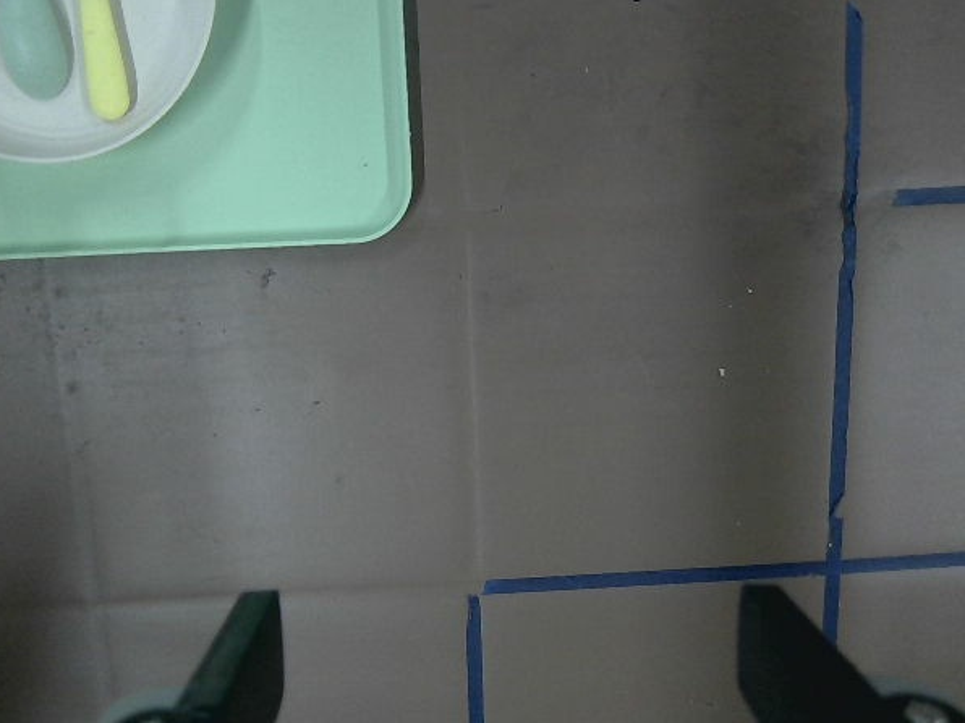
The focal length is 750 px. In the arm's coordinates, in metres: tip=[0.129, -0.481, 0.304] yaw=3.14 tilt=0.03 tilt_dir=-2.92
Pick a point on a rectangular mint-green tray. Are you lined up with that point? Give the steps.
Rectangular mint-green tray: at (282, 149)
Going straight down, the gripper lands at: (459, 382)
Offset right in the picture ≈ -0.099 m
Offset up in the picture ≈ 0.143 m
Picture right, in the arm's axes = (cos(yaw), sin(yaw)) = (cos(3.14), sin(3.14)) = (-1.000, 0.002)
Picture up, in the arm's axes = (-sin(yaw), cos(yaw)) = (-0.002, -1.000)
Move = offset right × picture right + offset up × picture up = -0.099 × (-1.000, 0.002) + 0.143 × (-0.002, -1.000) = (0.099, -0.143) m
New position = tip + move = (0.129, -0.481) + (0.099, -0.143) = (0.228, -0.624) m
Distance to move = √(0.099² + (-0.143)²) = 0.174 m
Lined up (within 0.02 m)? 0.174 ≥ 0.02, so no
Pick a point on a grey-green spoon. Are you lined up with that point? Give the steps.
Grey-green spoon: at (34, 34)
Going straight down, the gripper lands at: (459, 382)
Offset right in the picture ≈ -0.234 m
Offset up in the picture ≈ 0.209 m
Picture right, in the arm's axes = (cos(yaw), sin(yaw)) = (cos(3.14), sin(3.14)) = (-1.000, 0.002)
Picture up, in the arm's axes = (-sin(yaw), cos(yaw)) = (-0.002, -1.000)
Move = offset right × picture right + offset up × picture up = -0.234 × (-1.000, 0.002) + 0.209 × (-0.002, -1.000) = (0.234, -0.209) m
New position = tip + move = (0.129, -0.481) + (0.234, -0.209) = (0.363, -0.690) m
Distance to move = √(0.234² + (-0.209)²) = 0.314 m
Lined up (within 0.02 m)? 0.314 ≥ 0.02, so no
